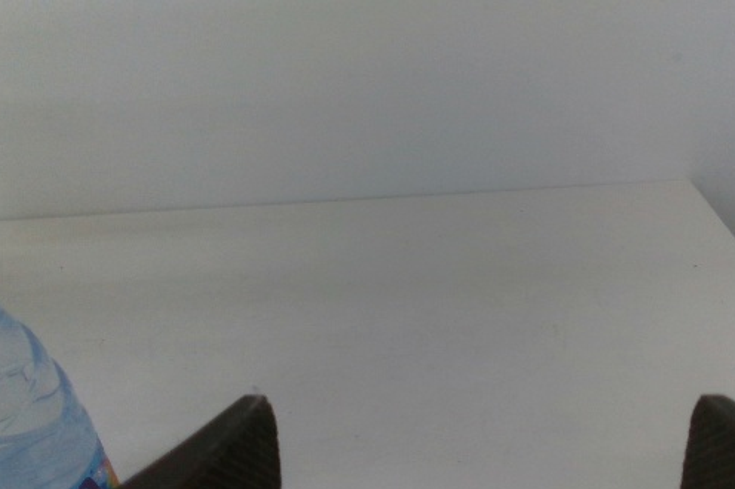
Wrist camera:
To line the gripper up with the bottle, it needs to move 148mm to the left.
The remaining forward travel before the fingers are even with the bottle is 96mm.
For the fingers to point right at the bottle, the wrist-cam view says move down.
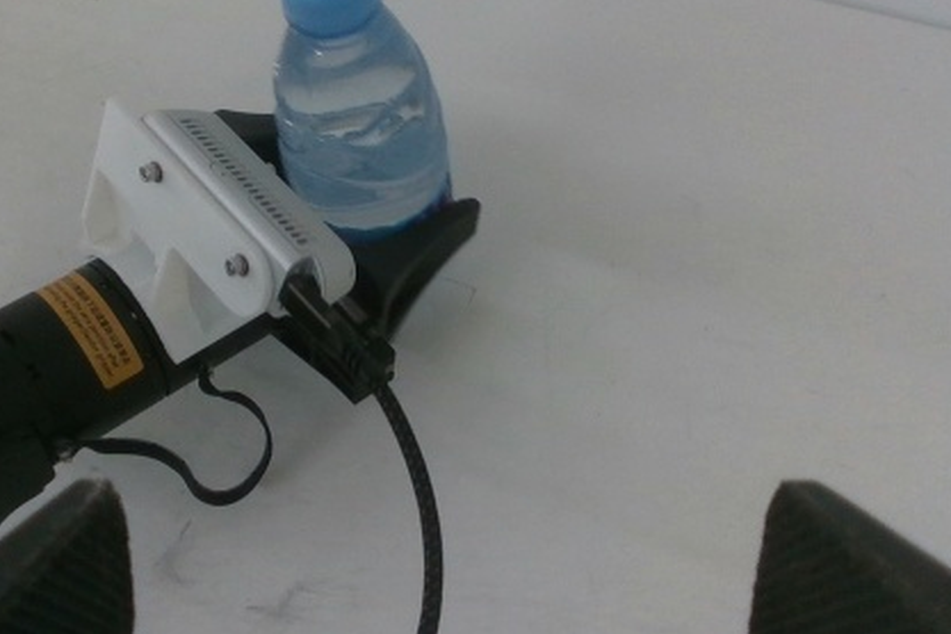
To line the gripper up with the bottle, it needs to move 16mm to the left.
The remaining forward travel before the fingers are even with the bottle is 232mm.
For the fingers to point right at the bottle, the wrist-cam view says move up.
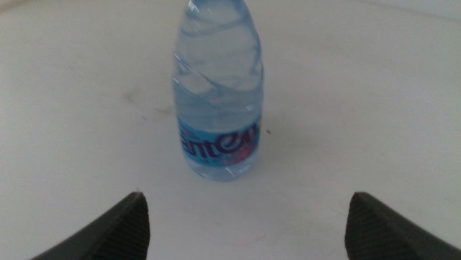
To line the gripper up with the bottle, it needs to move 12mm to the left.
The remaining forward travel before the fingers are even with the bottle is 110mm.
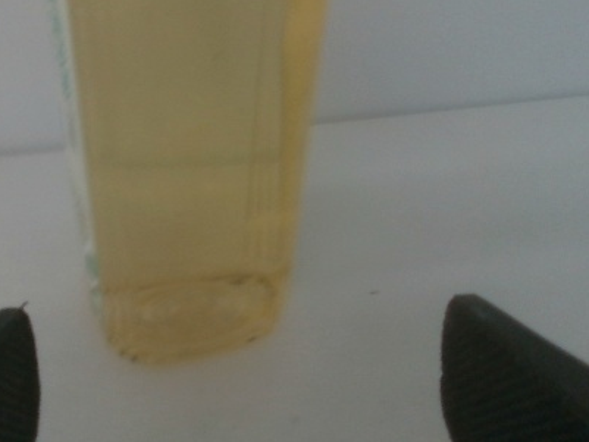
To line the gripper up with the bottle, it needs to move 18mm to the left.
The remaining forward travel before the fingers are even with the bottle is 105mm.
